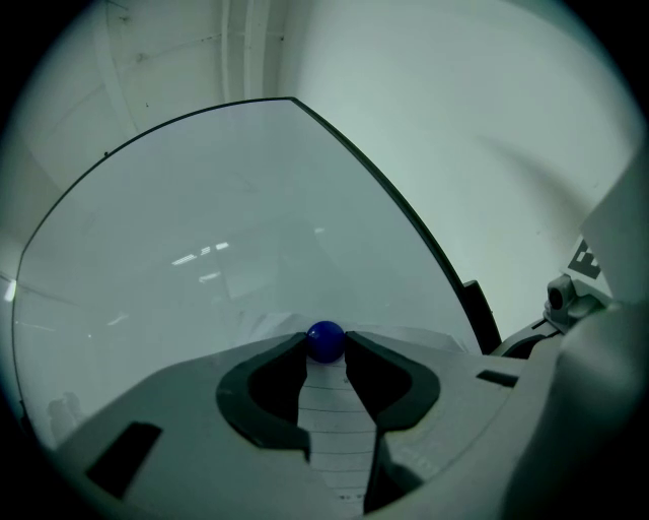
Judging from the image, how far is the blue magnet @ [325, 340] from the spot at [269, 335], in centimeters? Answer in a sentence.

The direct distance between the blue magnet @ [325, 340] and the spot at [269, 335] works out to 4.5 centimeters.

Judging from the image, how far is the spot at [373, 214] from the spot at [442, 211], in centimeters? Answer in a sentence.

The direct distance between the spot at [373, 214] and the spot at [442, 211] works out to 11.1 centimeters.

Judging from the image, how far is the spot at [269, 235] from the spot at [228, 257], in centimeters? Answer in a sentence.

The direct distance between the spot at [269, 235] and the spot at [228, 257] works out to 3.9 centimeters.

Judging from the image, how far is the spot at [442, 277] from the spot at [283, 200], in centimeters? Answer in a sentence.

The direct distance between the spot at [442, 277] and the spot at [283, 200] works out to 19.7 centimeters.

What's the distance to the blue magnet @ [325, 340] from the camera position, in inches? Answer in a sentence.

The blue magnet @ [325, 340] lies at roughly 4.0 inches from the camera.

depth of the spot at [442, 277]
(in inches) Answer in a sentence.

From the viewpoint of this photo, the spot at [442, 277] is 6.0 inches away.

